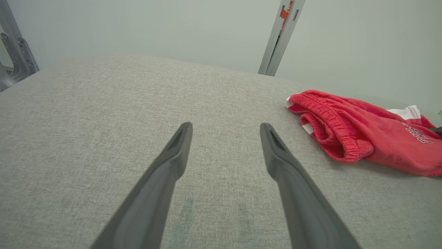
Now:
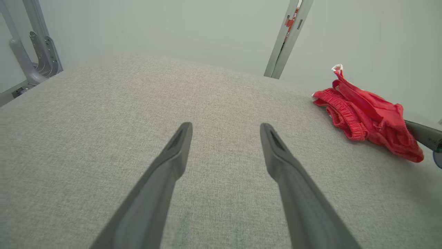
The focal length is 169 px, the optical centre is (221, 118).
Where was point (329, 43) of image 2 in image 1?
[327, 34]
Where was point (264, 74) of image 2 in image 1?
[259, 72]
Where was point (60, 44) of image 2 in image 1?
[35, 46]
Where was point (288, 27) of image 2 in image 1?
[284, 19]
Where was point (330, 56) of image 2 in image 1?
[329, 49]
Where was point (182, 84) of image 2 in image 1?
[163, 90]
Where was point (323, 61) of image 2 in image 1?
[321, 55]
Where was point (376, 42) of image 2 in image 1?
[376, 32]
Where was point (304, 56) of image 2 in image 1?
[301, 49]
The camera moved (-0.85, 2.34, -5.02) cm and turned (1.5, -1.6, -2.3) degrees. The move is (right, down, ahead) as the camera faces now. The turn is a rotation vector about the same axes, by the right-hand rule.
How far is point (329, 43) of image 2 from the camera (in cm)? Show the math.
In image 1: (327, 34)
Lens distortion: small
Without the rotation = (327, 34) rotated by (-1.5, 1.6, 2.3) degrees = (336, 42)
Shift in x = 336 - 329 = 7 px, too small to triangulate
Depth ≈ 66.4 cm
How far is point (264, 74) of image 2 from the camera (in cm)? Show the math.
In image 1: (259, 72)
Lens distortion: small
Without the rotation = (259, 72) rotated by (-1.5, 1.6, 2.3) degrees = (265, 78)
Shift in y = 78 - 74 = 4 px, too small to triangulate
Depth ≈ 75.9 cm
